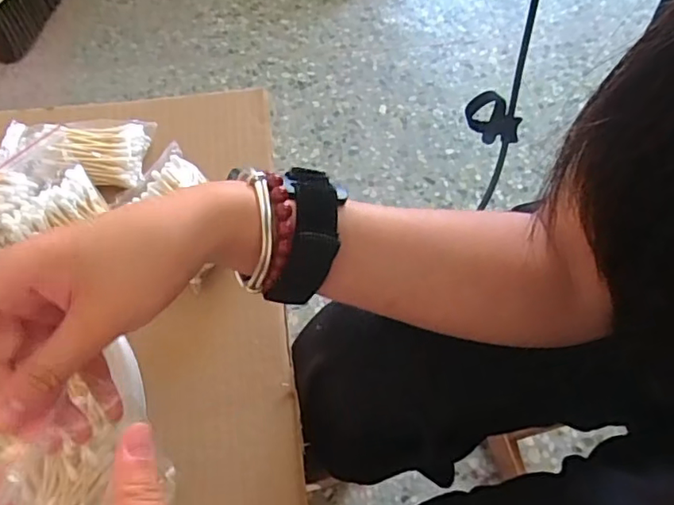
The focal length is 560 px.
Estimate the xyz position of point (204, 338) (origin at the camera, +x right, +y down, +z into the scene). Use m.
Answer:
(-0.091, 0.059, 0.383)

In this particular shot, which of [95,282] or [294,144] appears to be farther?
[294,144]

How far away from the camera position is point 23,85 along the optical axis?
3.406 ft

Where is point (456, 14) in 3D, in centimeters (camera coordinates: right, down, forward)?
(26.6, -53.5, 125.4)

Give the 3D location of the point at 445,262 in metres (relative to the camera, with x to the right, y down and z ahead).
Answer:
(0.054, 0.005, 0.288)

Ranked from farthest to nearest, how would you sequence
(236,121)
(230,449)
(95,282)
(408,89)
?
(408,89), (236,121), (230,449), (95,282)

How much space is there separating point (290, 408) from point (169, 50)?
0.98 metres

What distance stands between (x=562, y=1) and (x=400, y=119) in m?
0.56

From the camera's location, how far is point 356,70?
1136mm

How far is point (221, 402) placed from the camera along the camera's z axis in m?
0.35

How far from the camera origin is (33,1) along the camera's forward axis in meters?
1.08

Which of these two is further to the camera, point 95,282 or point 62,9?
point 62,9

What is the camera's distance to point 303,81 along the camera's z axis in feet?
3.60

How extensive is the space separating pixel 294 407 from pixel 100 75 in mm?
941

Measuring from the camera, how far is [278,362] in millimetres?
368

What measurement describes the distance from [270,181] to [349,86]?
90.9 cm

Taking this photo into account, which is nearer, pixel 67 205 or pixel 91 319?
pixel 91 319

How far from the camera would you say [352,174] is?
39.09 inches

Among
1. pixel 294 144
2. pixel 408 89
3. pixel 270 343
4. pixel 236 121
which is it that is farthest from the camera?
pixel 408 89

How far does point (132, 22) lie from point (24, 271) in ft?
3.65

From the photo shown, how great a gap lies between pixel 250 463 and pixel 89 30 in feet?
3.54

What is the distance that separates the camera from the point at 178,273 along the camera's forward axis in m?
0.23

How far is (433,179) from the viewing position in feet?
3.32
